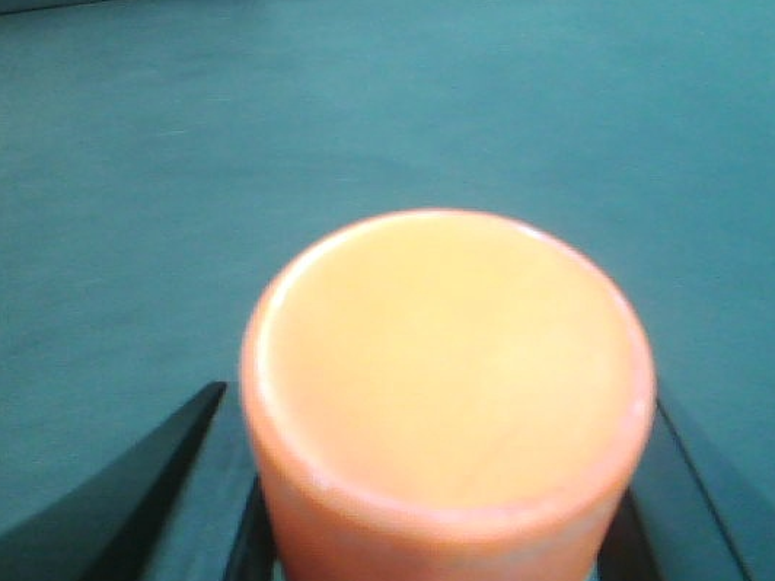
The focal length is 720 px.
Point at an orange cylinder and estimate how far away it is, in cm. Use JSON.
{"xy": [447, 370], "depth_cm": 8.5}
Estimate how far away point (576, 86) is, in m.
0.714
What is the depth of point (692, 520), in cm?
7.8
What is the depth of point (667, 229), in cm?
56.2
